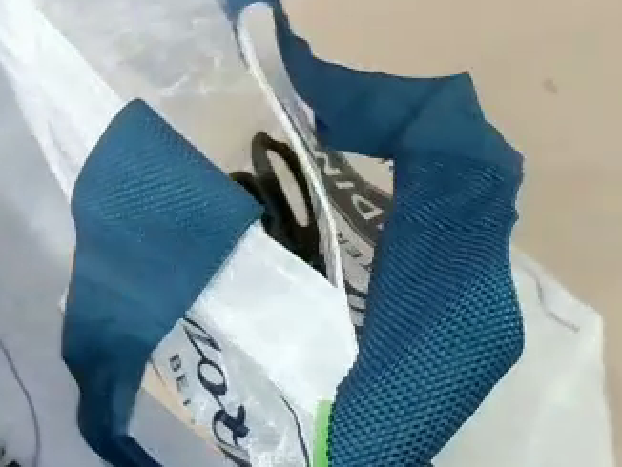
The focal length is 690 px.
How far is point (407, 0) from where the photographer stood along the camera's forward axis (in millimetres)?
475

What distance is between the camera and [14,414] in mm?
1582

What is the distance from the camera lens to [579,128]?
46.0cm

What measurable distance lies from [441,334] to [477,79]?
37.8 centimetres

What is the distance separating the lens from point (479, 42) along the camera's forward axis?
0.47 metres

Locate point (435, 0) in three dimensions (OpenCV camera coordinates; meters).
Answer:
(0.086, -0.168, 0.471)

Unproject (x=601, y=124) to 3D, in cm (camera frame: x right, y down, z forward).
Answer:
(20.4, -8.0, 45.6)

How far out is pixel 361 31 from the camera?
483 mm

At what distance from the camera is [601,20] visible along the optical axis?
0.45m

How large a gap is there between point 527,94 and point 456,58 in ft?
0.18

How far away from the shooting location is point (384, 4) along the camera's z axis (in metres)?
0.48

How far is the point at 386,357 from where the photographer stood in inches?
4.98

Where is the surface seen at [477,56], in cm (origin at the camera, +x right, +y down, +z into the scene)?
(11.6, -12.7, 46.9)

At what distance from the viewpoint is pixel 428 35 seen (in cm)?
47.4

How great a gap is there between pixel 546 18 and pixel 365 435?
16.45 inches

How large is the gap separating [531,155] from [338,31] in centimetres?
16.4
